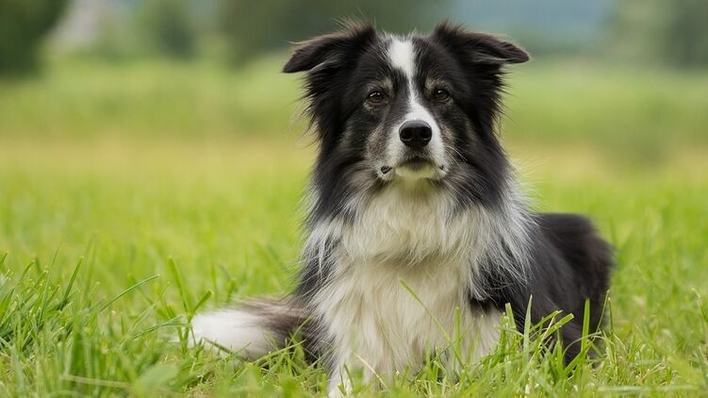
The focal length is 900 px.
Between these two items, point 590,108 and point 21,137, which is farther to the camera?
point 590,108

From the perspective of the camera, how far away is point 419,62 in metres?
4.14

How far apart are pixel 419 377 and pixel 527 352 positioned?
56 cm

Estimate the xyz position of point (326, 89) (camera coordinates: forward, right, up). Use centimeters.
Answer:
(447, -14, 55)

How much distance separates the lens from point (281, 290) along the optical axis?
5.41 meters

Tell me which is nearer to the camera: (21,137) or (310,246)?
(310,246)

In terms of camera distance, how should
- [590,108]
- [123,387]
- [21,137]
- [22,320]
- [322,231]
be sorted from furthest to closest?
[590,108] → [21,137] → [322,231] → [22,320] → [123,387]

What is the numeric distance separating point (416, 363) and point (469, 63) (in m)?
1.46

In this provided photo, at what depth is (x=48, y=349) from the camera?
3.35 metres

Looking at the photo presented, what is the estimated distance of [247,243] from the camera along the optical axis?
6980 mm

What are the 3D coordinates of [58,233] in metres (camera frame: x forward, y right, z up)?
(7.86, -2.58, -0.30)

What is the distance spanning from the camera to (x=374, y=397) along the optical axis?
3.34 metres

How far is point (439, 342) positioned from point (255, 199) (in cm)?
612

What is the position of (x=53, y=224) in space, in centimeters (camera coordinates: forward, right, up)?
(823, -275, -24)

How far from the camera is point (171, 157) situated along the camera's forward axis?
16859 millimetres

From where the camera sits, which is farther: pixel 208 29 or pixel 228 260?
pixel 208 29

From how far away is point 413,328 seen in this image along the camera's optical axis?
399cm

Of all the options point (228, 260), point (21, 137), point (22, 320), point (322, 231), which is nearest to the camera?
point (22, 320)

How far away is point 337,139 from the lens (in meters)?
4.36

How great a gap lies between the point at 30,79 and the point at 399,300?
67.5ft

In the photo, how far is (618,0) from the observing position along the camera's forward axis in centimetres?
2475

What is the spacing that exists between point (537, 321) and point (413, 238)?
2.23 ft

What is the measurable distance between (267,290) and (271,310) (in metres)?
0.96
